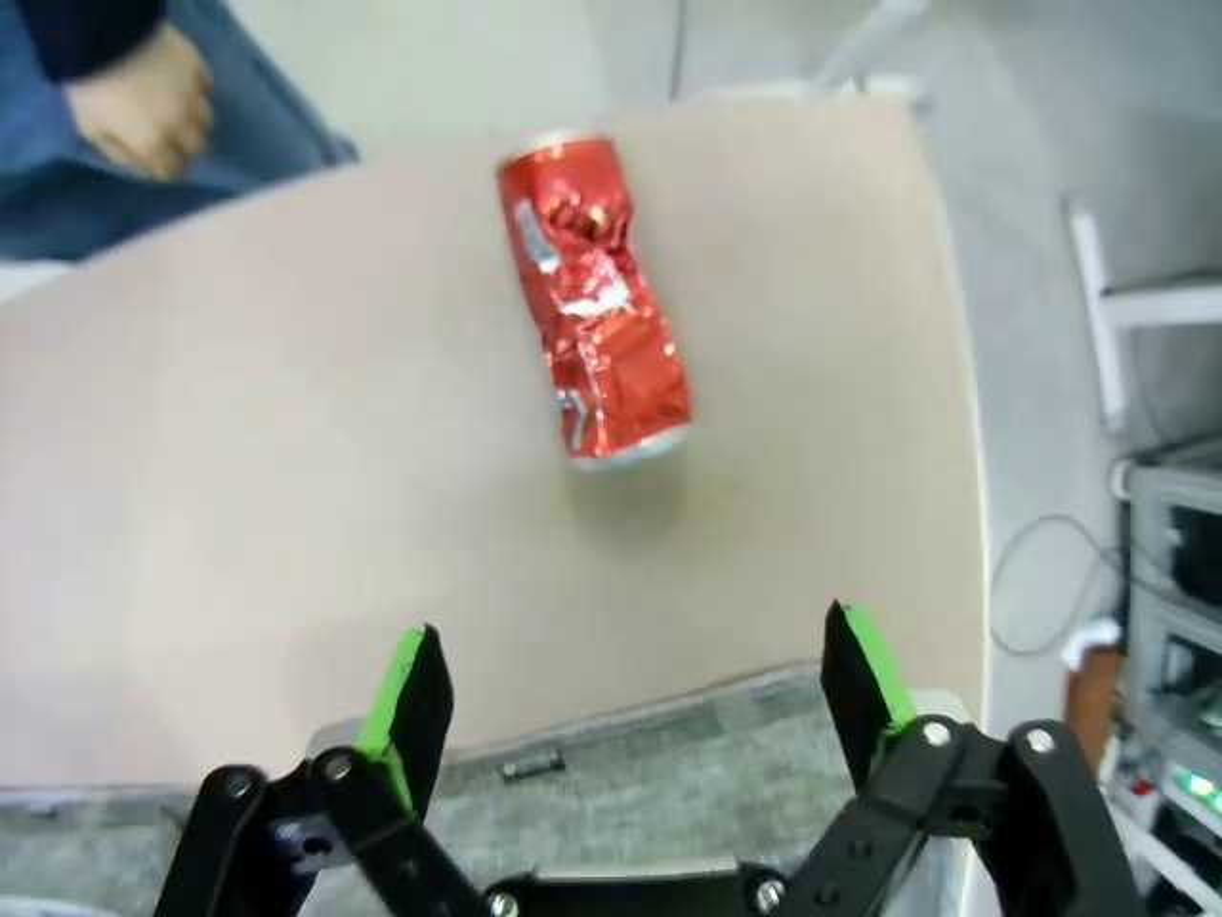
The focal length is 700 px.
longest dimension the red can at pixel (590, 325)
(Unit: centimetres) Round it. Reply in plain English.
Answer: In real life, the red can at pixel (590, 325) is about 12 centimetres long.
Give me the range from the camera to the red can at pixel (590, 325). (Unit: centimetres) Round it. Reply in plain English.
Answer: The red can at pixel (590, 325) is at a depth of 26 centimetres.
